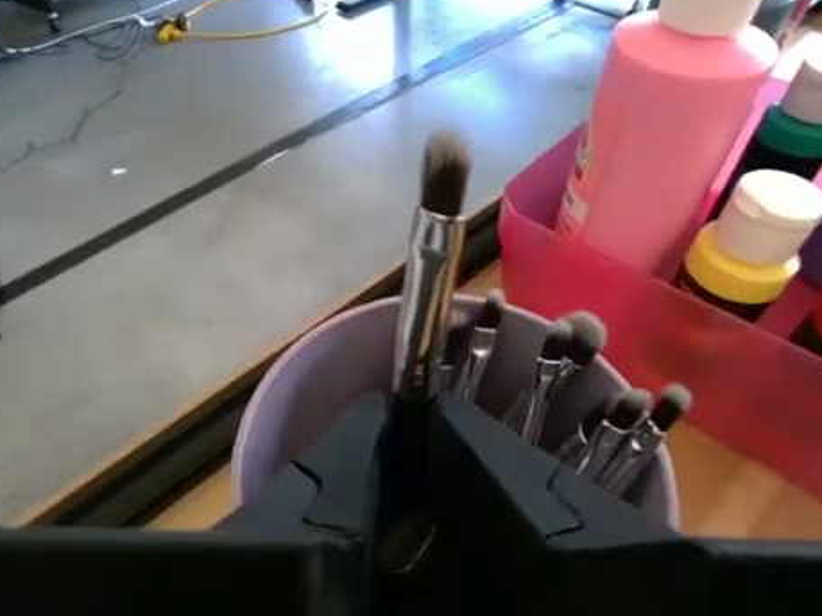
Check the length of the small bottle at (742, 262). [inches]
1.9 inches
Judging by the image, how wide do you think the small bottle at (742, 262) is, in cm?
3.2 centimetres
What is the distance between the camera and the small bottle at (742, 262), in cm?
20.1 centimetres
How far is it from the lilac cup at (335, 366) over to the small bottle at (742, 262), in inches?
6.4 inches
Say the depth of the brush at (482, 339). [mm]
116 millimetres
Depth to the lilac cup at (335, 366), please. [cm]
12.4 centimetres
